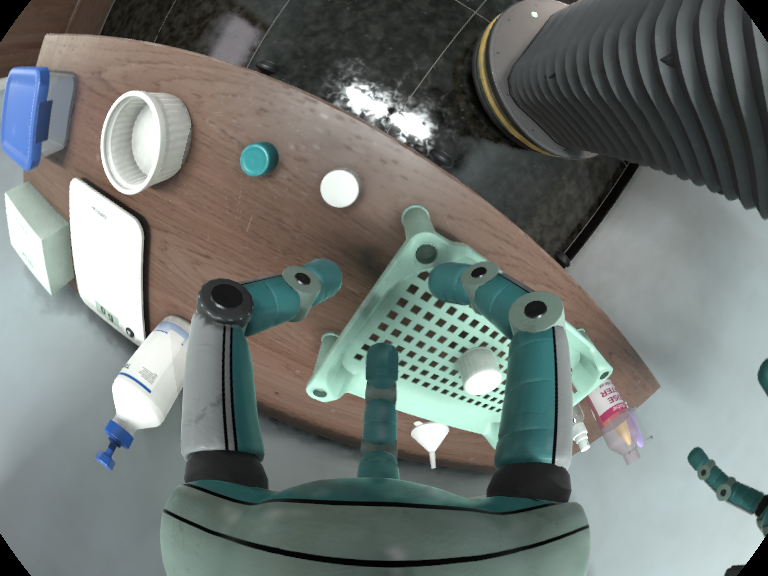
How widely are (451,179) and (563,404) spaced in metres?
0.188

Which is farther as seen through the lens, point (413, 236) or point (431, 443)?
point (431, 443)

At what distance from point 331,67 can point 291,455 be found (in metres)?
1.093

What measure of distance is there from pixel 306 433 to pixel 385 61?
1.076 meters

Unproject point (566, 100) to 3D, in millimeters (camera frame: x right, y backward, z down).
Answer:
(380, -387, -390)

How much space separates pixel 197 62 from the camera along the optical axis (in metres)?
0.138

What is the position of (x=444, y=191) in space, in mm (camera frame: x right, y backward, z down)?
(48, -205, -76)

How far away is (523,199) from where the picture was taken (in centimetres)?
96.2

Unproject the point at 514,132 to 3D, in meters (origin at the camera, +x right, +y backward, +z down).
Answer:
(0.404, -0.690, -0.482)

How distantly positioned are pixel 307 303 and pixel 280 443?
1.261ft

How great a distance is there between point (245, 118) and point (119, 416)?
0.307 metres

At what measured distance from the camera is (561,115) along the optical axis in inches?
18.26

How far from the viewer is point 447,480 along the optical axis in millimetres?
464

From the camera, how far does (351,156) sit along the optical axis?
0.192m

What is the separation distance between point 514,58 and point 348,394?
0.886 m

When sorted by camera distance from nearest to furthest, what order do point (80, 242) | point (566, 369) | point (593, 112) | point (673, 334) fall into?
point (566, 369) → point (80, 242) → point (593, 112) → point (673, 334)

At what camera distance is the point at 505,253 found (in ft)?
0.758

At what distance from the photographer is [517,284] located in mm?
87

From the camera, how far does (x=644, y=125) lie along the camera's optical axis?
243mm

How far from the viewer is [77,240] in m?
0.200

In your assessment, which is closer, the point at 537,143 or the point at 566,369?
the point at 566,369

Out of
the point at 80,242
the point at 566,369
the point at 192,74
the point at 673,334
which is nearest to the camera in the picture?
the point at 566,369
